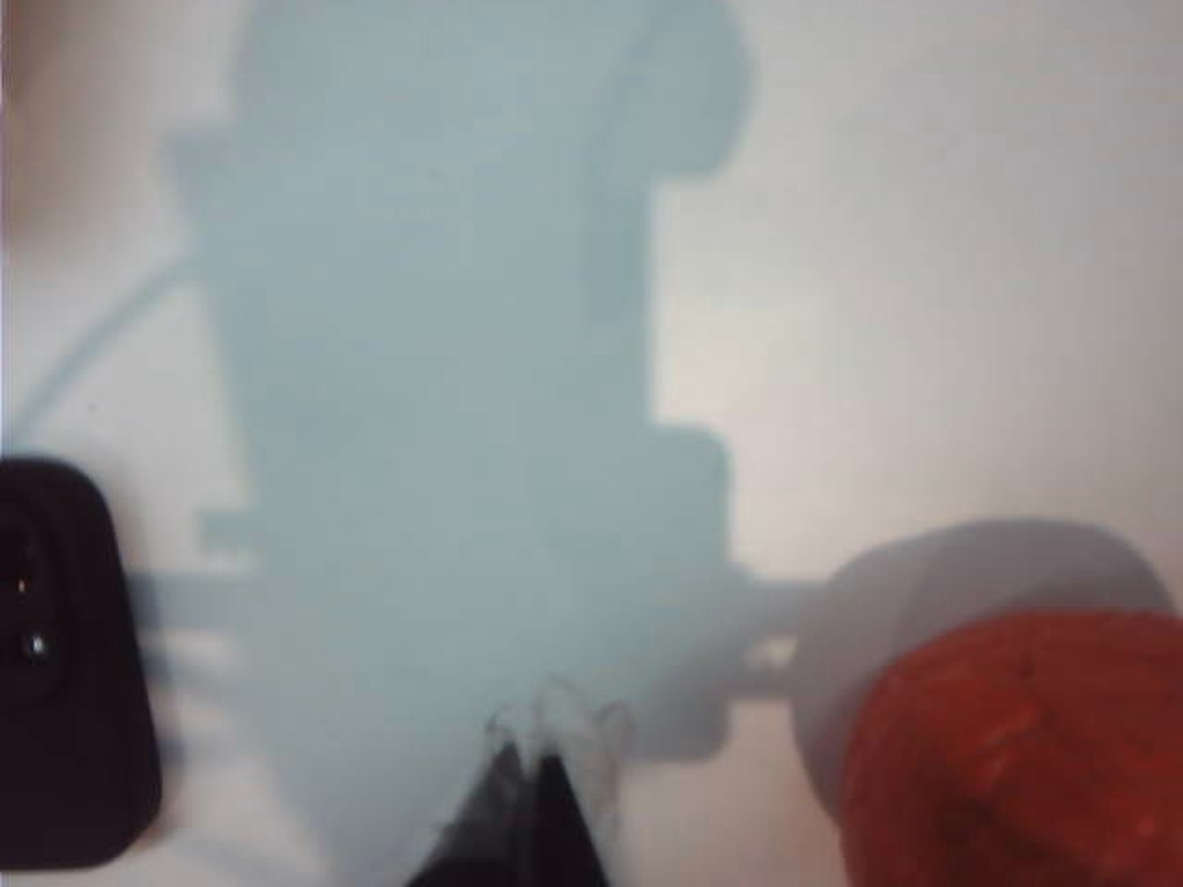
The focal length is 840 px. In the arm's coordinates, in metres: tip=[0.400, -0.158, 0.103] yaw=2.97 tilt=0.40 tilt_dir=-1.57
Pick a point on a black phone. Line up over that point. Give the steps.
Black phone: at (80, 762)
Spot straight below the gripper: (581, 614)
Offset right in the picture ≈ -0.091 m
Offset up in the picture ≈ -0.029 m
Picture right, in the arm's axes = (cos(yaw), sin(yaw)) = (cos(2.97), sin(2.97)) = (-0.985, 0.171)
Picture up, in the arm's axes = (-sin(yaw), cos(yaw)) = (-0.171, -0.985)
Move = offset right × picture right + offset up × picture up = -0.091 × (-0.985, 0.171) + (-0.029) × (-0.171, -0.985) = (0.095, 0.013) m
Target = tip + move = (0.400, -0.158) + (0.095, 0.013) = (0.495, -0.145) m
Length of the move = √(0.095² + 0.013²) = 0.096 m
Lined up before the move (within 0.02 m)? 0.096 ≥ 0.02, so no
